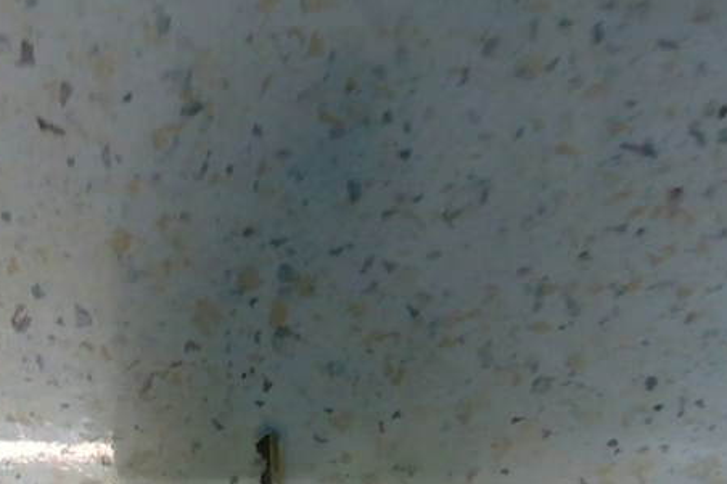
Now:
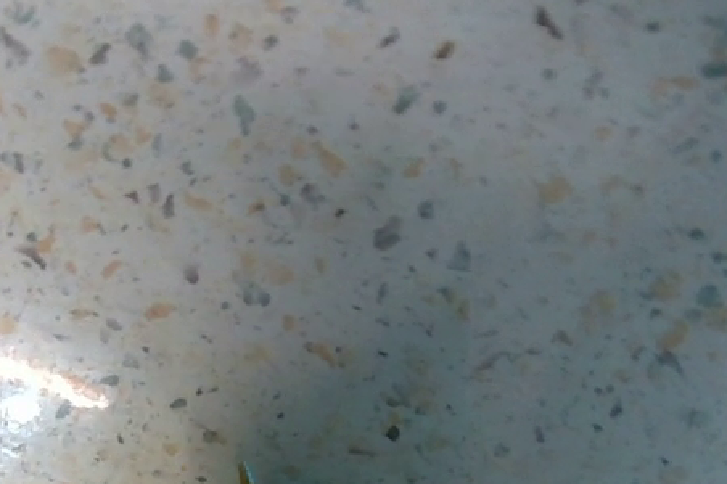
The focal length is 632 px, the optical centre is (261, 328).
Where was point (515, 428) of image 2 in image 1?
[195, 426]
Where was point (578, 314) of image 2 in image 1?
[192, 324]
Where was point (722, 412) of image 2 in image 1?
[351, 357]
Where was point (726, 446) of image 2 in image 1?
[370, 381]
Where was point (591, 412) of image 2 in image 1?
[246, 393]
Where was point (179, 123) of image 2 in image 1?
out of view
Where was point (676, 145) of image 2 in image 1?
[194, 174]
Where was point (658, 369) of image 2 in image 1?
[280, 342]
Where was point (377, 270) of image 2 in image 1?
[26, 348]
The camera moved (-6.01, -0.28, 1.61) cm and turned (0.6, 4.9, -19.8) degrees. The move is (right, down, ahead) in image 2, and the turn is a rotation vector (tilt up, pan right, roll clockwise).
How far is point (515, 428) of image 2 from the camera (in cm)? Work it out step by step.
In image 1: (195, 426)
Lens distortion: small
Corrected for the turn = (195, 426) rotated by (-0.6, -4.9, 19.8) degrees = (110, 396)
Parallax in x = 110 − 515 = -405 px
Pixels from centre = 110 − 261 = -151 px
Depth = (focal length × move right − pixels from centre × move ahead) ÷ parallax = (632 × (-6.01) − (-151) × 1.61) ÷ (-405) = (-3798.32 − (-243.11)) ÷ (-405) = -3555.21 ÷ (-405) = 8.8 cm
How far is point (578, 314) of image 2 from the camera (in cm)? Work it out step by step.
In image 1: (192, 324)
Lens distortion: small
Corrected for the turn = (192, 324) rotated by (-0.6, -4.9, 19.8) degrees = (142, 298)
Parallax in x = 142 − 578 = -436 px
Pixels from centre = 142 − 261 = -119 px
Depth = (focal length × move right − pixels from centre × move ahead) ÷ parallax = (632 × (-6.01) − (-119) × 1.61) ÷ (-436) = (-3798.32 − (-191.59)) ÷ (-436) = -3606.73 ÷ (-436) = 8.3 cm
